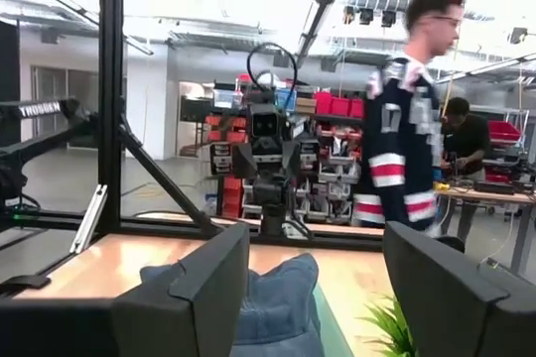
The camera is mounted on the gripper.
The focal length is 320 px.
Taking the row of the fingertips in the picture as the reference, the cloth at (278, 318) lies below it.
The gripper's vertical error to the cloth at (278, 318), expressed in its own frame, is 163 mm down.
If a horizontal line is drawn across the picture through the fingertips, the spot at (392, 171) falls above it.
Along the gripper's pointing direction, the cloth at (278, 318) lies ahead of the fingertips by 131 mm.
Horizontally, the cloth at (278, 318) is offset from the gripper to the left.
